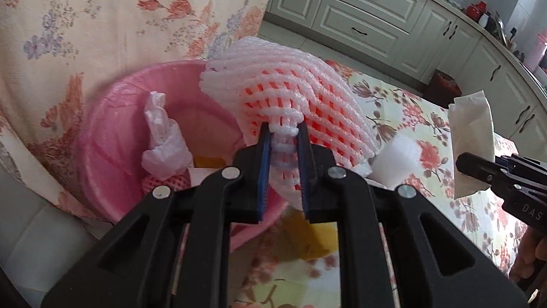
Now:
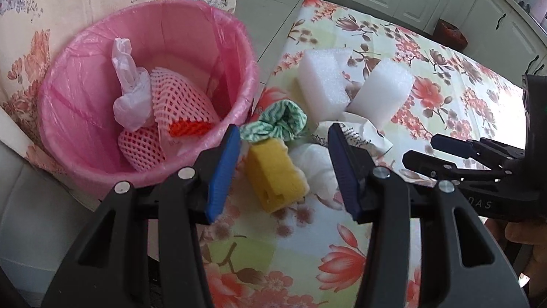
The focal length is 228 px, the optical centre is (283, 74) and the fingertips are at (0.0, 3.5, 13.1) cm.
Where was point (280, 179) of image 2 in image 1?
[328, 237]
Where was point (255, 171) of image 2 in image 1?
[300, 229]
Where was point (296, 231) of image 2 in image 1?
[324, 273]
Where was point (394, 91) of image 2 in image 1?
[406, 163]
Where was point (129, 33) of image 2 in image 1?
[165, 87]
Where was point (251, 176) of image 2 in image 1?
[291, 233]
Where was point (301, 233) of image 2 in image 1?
[328, 274]
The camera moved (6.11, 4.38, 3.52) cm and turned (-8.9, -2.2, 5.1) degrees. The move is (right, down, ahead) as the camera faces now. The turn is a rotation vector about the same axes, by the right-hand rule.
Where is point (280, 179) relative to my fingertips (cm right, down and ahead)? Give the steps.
In image 1: (328, 237)
Lens distortion: too large to triangulate
Estimated depth ≈ 15.1 cm
Right of the camera ≈ -0.2 cm
Down from the camera ≈ 7.6 cm
Offset = (right, down, depth) − fingertips = (-0.2, 7.6, 15.1) − (0.0, 3.5, 13.1) = (-0.2, 4.1, 2.0) cm
Between the fingers? no
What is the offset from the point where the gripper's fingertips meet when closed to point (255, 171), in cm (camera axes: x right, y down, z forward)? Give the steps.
In image 1: (300, 229)
Lens distortion: too large to triangulate
Estimated depth ≈ 16.8 cm
Right of the camera ≈ -2.2 cm
Down from the camera ≈ 7.7 cm
Offset = (right, down, depth) − fingertips = (-2.2, 7.7, 16.8) − (0.0, 3.5, 13.1) = (-2.2, 4.2, 3.7) cm
Between the fingers? no
